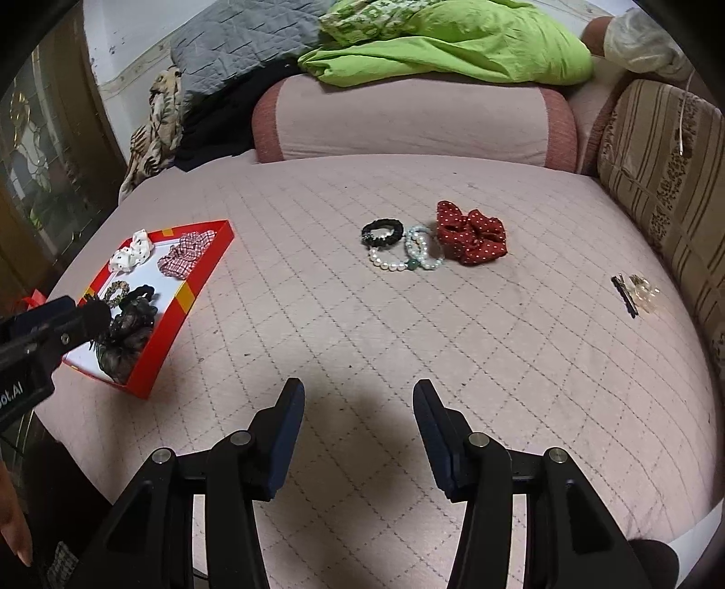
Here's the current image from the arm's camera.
lens-to-spot at (229, 265) distance: 32.8 centimeters
the spot at (212, 386) camera range: 21.8 centimeters
depth of the spot at (516, 104): 39.9 centimeters
